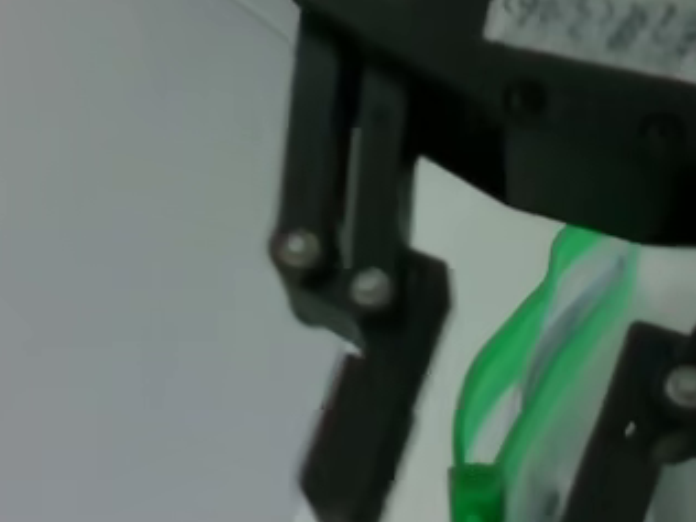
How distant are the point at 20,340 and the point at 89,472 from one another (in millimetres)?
66

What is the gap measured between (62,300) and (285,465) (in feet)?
0.418

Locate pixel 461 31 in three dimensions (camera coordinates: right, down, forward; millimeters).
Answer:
(14, -28, 168)

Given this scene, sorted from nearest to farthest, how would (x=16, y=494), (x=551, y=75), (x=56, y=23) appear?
(x=551, y=75)
(x=16, y=494)
(x=56, y=23)

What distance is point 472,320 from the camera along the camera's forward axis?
22.20 inches

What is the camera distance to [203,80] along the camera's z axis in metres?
0.735

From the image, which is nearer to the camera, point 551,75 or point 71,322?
point 551,75

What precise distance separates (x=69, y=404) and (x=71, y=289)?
6.0 cm

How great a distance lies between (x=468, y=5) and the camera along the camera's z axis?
0.169 meters

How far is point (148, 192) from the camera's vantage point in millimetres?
665

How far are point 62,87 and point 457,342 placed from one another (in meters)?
0.248

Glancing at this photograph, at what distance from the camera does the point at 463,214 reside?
653 mm

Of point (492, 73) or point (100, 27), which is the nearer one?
point (492, 73)

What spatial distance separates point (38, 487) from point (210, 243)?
17.4cm

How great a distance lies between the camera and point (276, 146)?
0.741 meters

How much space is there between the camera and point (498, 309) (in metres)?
0.547

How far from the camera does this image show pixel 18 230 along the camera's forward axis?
1.982 feet

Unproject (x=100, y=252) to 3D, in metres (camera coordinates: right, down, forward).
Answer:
(-0.117, -0.004, 0.625)

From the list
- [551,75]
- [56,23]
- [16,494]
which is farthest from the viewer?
[56,23]

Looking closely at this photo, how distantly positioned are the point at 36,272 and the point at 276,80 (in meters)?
0.229

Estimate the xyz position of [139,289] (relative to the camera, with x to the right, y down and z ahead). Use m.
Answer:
(-0.098, 0.014, 0.628)

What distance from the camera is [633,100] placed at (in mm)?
161

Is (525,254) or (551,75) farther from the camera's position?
(525,254)
